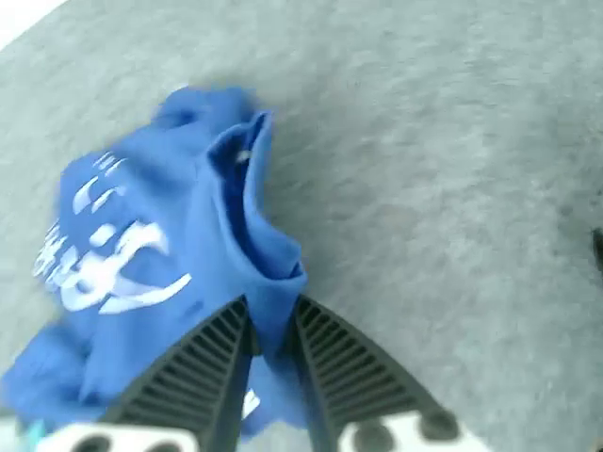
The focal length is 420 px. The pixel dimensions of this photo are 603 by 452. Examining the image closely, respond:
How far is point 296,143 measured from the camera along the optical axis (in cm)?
32.2

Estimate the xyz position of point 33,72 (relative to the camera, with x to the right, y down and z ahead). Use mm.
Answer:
(-221, -128, 352)

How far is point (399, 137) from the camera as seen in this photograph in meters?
0.315

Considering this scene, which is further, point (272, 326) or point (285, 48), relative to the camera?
point (285, 48)

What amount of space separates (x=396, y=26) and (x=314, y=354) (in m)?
0.302

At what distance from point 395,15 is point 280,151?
14.0 centimetres

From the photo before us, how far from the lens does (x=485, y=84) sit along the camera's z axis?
0.316 meters

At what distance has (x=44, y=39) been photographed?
357mm

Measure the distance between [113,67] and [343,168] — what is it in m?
0.205

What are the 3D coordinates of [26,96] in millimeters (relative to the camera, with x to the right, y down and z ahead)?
(-224, -107, 348)

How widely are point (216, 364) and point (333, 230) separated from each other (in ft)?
0.714

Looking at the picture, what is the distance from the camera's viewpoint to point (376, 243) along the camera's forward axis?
11.98 inches

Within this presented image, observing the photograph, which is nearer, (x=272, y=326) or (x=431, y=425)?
(x=431, y=425)

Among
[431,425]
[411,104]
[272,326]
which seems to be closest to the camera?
[431,425]

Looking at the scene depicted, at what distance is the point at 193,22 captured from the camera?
34.7cm

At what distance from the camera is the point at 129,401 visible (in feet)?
0.276

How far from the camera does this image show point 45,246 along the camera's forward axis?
31.9 cm

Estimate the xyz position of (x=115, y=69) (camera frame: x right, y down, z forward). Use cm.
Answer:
(-15.0, -12.8, 34.6)

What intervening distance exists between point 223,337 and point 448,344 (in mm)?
224

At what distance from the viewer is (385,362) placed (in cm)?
9.7

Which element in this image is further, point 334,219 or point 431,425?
point 334,219

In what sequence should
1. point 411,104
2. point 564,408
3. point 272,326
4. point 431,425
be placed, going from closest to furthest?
1. point 431,425
2. point 272,326
3. point 564,408
4. point 411,104

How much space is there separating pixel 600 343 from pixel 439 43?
23.7 cm
